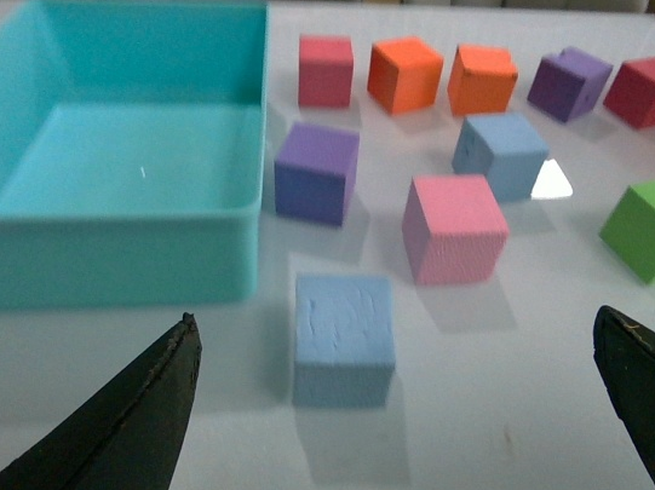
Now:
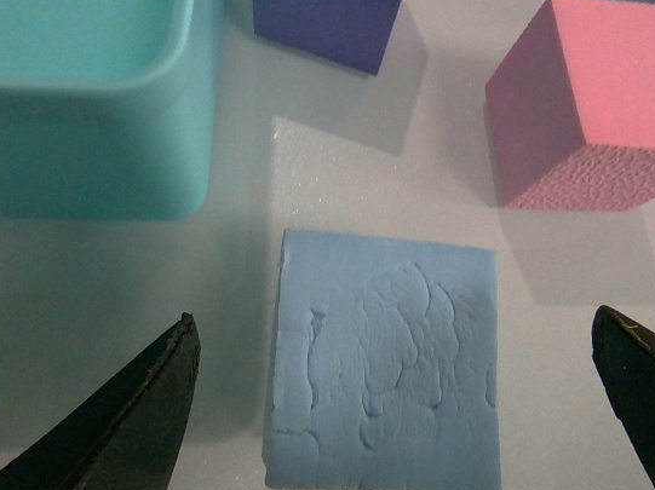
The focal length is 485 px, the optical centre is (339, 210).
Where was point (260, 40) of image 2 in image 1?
[279, 216]
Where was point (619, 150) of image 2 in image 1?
[448, 235]
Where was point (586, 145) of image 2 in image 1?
[432, 235]
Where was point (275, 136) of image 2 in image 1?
[290, 259]
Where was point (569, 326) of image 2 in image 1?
[461, 342]
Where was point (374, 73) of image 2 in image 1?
[340, 225]
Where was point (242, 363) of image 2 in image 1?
[279, 369]
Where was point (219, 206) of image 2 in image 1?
[262, 295]
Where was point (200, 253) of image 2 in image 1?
[253, 318]
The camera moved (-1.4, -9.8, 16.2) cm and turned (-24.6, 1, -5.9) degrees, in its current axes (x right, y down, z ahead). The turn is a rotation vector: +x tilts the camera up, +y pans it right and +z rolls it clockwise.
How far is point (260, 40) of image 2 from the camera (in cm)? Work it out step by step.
In image 1: (279, 216)
Lens distortion: small
With the camera's turn undone = (279, 216) rotated by (24.6, -1, 5.9) degrees = (275, -12)
Parallax in y = -12 - 40 = -52 px
Pixels from centre = -12 - 210 = -222 px
Depth = (focal length · move down - pixels from centre · move ahead) / parallax = (485 · (-9.8) - (-222) · 16.2) / (-52) = (-4753 - (-3596.4)) / (-52) = -1156.6 / (-52) = 22.2 cm
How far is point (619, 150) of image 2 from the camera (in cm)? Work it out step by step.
In image 1: (448, 235)
Lens distortion: small
With the camera's turn undone = (448, 235) rotated by (24.6, -1, 5.9) degrees = (454, 30)
Parallax in x = 454 - 619 = -165 px
Pixels from centre = 454 - 339 = 115 px
Depth = (focal length · move right - pixels from centre · move ahead) / parallax = (485 · (-1.4) - 115 · 16.2) / (-165) = (-679 - 1863) / (-165) = -2542 / (-165) = 15.4 cm
